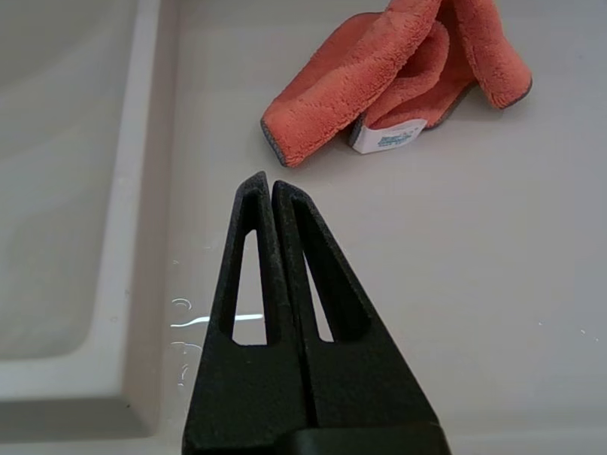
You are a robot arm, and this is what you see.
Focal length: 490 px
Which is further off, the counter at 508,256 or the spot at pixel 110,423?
The counter at 508,256
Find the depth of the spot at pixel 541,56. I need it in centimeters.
40.1 cm
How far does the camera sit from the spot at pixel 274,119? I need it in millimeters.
294 mm
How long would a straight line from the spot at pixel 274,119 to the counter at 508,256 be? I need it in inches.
6.3 in
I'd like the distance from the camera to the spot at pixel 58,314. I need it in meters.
0.273 m
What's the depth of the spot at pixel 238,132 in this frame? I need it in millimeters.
341 mm
